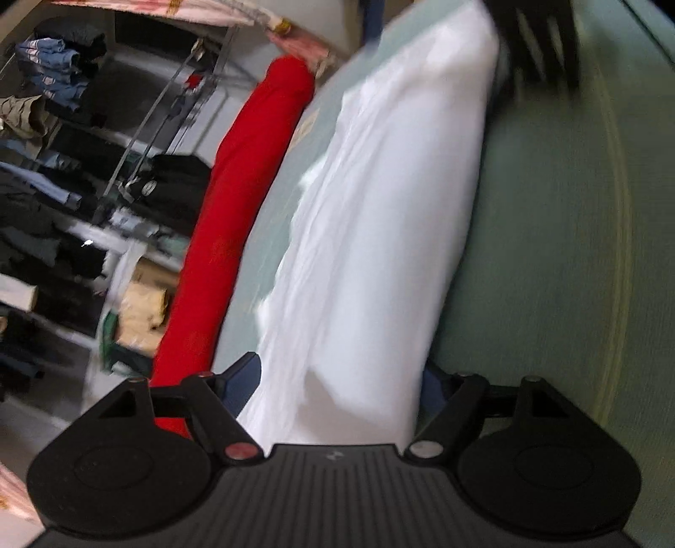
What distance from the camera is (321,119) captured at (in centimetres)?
53.4

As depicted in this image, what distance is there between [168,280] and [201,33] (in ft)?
5.61

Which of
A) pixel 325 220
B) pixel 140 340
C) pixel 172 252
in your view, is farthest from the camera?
pixel 172 252

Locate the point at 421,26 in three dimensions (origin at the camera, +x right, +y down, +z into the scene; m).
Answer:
(0.123, -0.369, 0.318)

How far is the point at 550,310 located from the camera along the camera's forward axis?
0.347 feet

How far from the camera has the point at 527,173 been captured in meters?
0.13

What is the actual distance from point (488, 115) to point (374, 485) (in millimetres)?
213

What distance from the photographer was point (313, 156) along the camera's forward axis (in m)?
0.48

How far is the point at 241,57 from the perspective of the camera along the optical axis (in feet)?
5.53

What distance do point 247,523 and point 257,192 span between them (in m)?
0.69

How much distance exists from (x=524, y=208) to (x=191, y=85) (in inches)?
101.58

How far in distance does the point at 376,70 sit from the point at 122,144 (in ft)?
7.82

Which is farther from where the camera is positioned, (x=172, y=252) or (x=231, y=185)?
(x=172, y=252)

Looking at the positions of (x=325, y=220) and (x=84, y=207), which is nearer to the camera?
(x=325, y=220)

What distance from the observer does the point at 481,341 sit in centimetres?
13.0

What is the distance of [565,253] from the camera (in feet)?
0.35

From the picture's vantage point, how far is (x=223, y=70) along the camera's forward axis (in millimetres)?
1833

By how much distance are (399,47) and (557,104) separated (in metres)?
0.34

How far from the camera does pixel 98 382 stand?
1.72m

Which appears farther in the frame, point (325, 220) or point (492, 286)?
point (325, 220)

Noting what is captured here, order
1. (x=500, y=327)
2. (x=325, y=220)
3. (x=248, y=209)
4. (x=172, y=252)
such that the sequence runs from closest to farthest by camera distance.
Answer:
(x=500, y=327)
(x=325, y=220)
(x=248, y=209)
(x=172, y=252)

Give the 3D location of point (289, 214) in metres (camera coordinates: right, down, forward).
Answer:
(-0.068, -0.111, 0.465)

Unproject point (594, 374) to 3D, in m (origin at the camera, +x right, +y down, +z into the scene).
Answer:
(0.093, 0.031, 0.081)
